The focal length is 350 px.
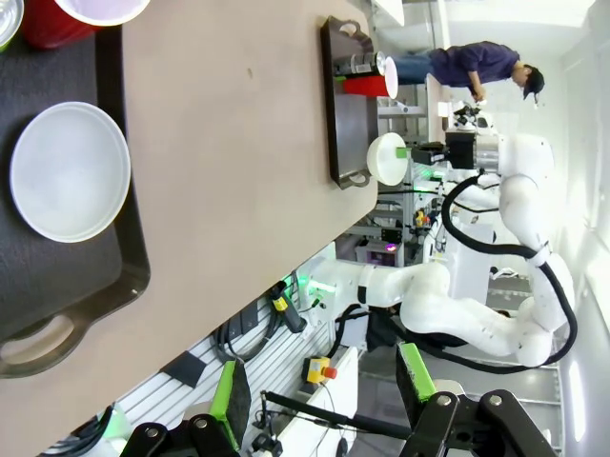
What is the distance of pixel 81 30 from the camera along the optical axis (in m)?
0.19

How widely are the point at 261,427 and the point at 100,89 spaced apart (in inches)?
33.92

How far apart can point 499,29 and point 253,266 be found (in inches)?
156.89

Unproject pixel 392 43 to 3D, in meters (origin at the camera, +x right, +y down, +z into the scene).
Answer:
(0.901, -1.964, 3.113)

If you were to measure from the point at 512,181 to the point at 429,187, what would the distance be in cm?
234.0

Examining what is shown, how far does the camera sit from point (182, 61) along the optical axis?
363 millimetres

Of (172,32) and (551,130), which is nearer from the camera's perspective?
(172,32)

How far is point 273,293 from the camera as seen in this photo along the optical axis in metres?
0.84

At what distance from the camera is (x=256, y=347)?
82.5 centimetres

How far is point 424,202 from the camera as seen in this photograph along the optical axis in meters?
2.87

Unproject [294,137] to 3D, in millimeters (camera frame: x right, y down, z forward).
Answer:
(-18, -174, 608)

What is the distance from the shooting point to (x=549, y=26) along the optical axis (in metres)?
2.52

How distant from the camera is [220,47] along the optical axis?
41.4 centimetres

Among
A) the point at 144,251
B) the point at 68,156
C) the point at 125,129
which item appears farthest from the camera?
the point at 144,251

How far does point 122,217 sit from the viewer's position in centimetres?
31.6

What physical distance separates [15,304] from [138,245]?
5.62 inches

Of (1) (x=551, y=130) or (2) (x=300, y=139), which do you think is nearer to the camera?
(2) (x=300, y=139)

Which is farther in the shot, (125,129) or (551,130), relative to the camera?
(551,130)

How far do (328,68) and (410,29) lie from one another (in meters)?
3.07

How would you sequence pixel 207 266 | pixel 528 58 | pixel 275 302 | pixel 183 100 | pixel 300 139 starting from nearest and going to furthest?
pixel 183 100
pixel 207 266
pixel 300 139
pixel 275 302
pixel 528 58

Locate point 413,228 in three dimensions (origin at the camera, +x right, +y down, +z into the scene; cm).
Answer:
(92.8, -4.1, 286.2)

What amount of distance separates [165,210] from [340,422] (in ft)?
1.79

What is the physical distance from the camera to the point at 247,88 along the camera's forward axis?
476 mm
